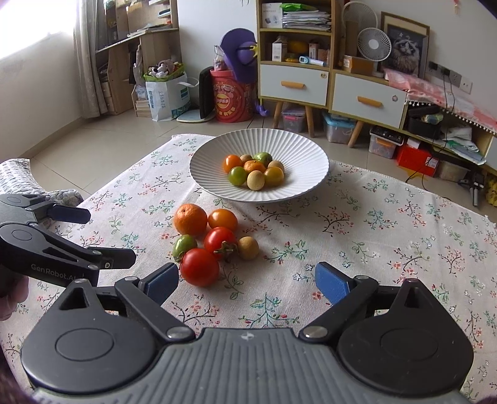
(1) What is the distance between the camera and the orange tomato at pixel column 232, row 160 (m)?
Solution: 0.340m or so.
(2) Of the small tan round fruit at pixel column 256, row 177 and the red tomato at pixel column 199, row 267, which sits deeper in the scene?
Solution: That's the small tan round fruit.
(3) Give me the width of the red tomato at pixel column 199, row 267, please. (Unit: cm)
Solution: 3.9cm, roughly.
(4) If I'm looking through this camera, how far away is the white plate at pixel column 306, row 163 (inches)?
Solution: It's roughly 13.6in from the lens.
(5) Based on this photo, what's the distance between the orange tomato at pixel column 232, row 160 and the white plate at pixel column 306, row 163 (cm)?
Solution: That's roughly 11.4cm.
